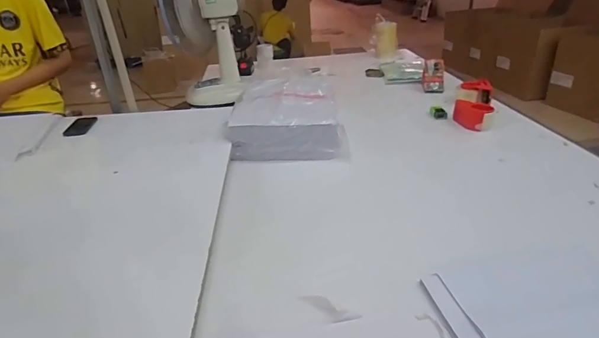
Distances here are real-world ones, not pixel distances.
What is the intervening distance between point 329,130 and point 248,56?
3.520 ft

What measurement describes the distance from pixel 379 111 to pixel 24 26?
145.6 centimetres

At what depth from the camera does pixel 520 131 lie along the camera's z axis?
3.937 ft

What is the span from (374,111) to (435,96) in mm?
248

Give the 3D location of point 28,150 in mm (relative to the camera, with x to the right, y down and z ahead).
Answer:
(-800, -55, 1149)

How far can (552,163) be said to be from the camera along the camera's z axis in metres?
1.062

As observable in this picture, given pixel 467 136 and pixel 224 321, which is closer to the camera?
pixel 224 321

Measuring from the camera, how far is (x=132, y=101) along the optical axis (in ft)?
4.729

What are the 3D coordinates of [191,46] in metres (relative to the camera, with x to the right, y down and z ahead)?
(-0.433, -0.490, 1.563)

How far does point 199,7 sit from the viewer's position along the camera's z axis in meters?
1.552

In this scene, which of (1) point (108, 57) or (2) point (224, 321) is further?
(1) point (108, 57)

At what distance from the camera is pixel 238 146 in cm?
117.3

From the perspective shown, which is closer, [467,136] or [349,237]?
[349,237]

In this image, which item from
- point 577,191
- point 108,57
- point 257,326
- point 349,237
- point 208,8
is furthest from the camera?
point 208,8

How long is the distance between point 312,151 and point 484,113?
1.938ft

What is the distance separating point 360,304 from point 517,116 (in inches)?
37.49

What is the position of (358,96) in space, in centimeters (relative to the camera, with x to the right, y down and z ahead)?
(26.5, -32.0, 173.5)

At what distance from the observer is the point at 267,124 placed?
1.155 m

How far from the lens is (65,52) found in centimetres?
163.0

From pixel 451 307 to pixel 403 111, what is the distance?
3.377 ft

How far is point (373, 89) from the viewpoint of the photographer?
1779mm

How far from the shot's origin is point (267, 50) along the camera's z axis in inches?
82.46

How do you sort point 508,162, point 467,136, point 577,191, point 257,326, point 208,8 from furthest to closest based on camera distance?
point 208,8 → point 467,136 → point 508,162 → point 577,191 → point 257,326
